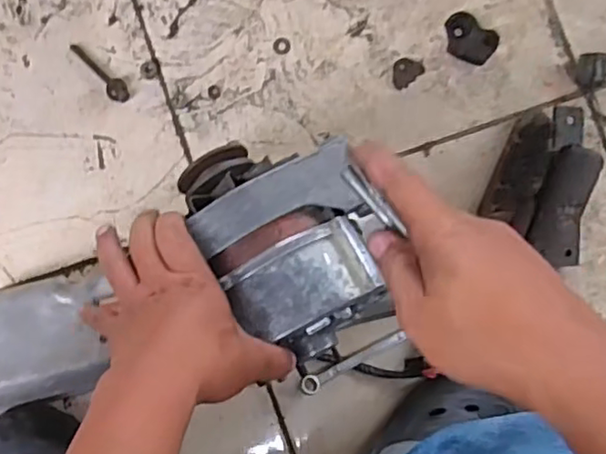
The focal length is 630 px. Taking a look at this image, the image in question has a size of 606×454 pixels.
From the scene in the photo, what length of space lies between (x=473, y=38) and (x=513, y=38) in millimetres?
43

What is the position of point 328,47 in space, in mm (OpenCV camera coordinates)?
(18, -178, 685)

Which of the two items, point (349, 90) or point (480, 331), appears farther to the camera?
point (349, 90)

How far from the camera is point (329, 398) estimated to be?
62.3 centimetres

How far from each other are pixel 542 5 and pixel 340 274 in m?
0.46

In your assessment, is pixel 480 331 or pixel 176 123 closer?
pixel 480 331

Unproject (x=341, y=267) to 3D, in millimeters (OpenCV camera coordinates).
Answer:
(22, 28, 421)

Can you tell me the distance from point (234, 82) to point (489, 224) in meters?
0.40

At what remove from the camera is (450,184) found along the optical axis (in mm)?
674

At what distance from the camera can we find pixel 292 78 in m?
0.67

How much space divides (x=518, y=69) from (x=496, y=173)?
0.12 metres

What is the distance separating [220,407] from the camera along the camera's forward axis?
604 millimetres

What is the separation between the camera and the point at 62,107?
2.051 ft

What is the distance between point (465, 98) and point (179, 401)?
49.8 cm

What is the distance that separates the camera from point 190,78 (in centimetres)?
65.3

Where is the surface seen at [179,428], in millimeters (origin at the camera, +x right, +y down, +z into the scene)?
(-63, 102, 302)

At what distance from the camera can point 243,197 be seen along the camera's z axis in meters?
0.42

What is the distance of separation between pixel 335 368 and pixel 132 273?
0.29 meters

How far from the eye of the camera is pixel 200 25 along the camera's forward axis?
2.172 feet

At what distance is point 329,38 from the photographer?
0.69 meters
